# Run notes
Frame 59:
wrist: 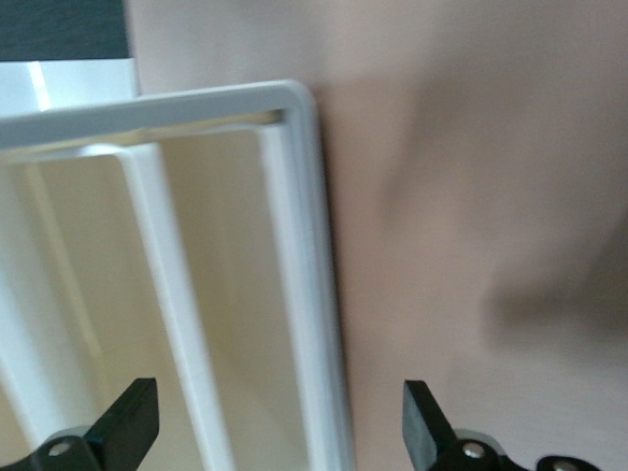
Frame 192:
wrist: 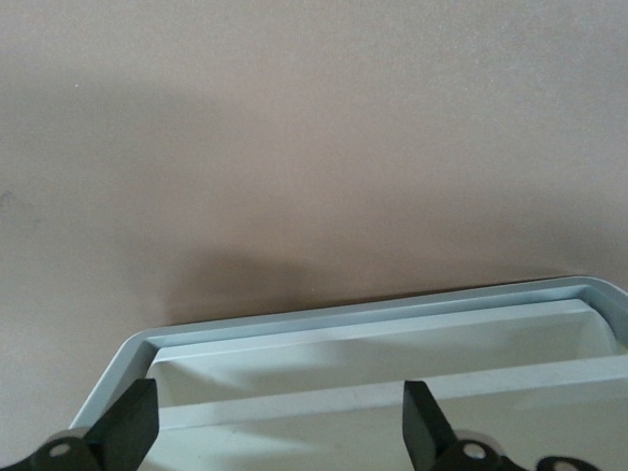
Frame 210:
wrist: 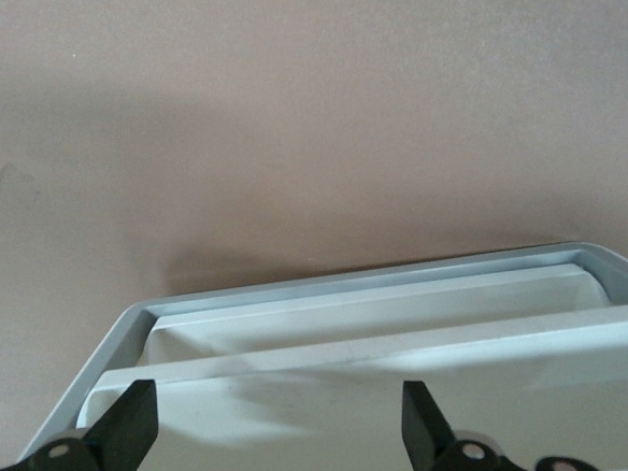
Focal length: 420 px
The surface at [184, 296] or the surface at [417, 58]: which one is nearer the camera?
The surface at [417, 58]
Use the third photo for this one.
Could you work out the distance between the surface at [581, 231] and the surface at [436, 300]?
10 centimetres
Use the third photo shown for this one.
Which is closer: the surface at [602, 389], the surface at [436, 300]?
The surface at [602, 389]
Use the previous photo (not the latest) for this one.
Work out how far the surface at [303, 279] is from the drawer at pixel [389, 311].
5 centimetres
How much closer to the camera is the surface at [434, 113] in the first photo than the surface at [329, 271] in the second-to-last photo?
9 centimetres
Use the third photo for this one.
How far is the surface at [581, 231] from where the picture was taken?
25 centimetres
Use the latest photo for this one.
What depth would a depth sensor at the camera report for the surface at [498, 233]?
25 centimetres
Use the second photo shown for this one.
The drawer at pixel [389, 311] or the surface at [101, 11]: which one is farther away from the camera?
The drawer at pixel [389, 311]
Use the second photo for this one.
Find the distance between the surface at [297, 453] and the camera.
17 centimetres
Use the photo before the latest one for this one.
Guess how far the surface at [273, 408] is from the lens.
17 centimetres
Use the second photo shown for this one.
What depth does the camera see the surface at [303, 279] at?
25 centimetres
